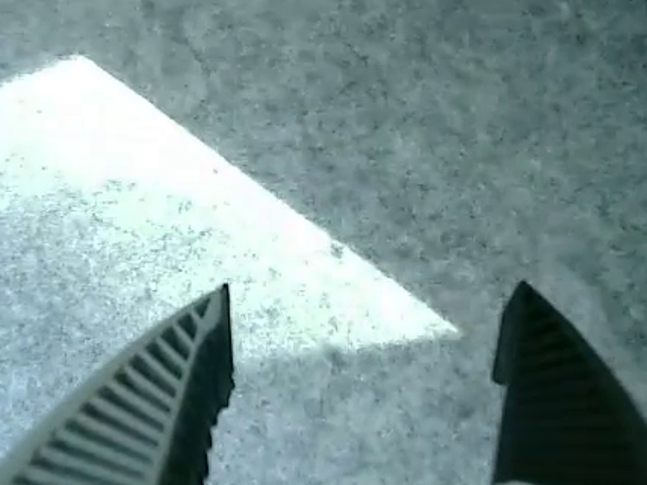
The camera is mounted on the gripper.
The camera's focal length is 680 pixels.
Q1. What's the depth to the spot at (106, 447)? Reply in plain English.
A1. Measured from the camera, the spot at (106, 447) is 9 centimetres away.

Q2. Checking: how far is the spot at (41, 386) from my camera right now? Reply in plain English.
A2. The spot at (41, 386) sits 27 centimetres from the camera.

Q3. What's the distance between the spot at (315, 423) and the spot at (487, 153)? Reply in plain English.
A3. The distance separating the spot at (315, 423) and the spot at (487, 153) is roughly 11 centimetres.

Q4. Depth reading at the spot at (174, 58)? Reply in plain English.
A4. The estimated depth of the spot at (174, 58) from the camera is 24 centimetres.

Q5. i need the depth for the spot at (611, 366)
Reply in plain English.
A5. Relative to the camera, the spot at (611, 366) sits at a depth of 23 centimetres.

